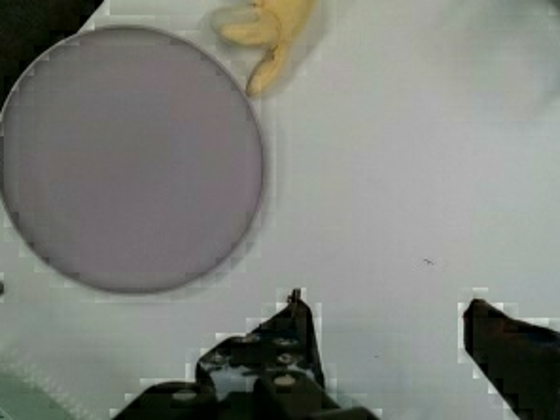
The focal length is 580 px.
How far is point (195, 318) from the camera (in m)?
0.499
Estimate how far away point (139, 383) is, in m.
0.496
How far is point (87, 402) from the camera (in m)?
0.495
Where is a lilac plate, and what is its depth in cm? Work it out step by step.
Position in the image: (131, 156)
Opposite edges: (130, 27), (130, 292)
Size in pixels = 292 − 27 = 265 px
Real size ≈ 21.0 cm
Distance from the camera = focal length × real size ÷ size in pixels = 580 × 21.0 ÷ 265 = 46.0 cm
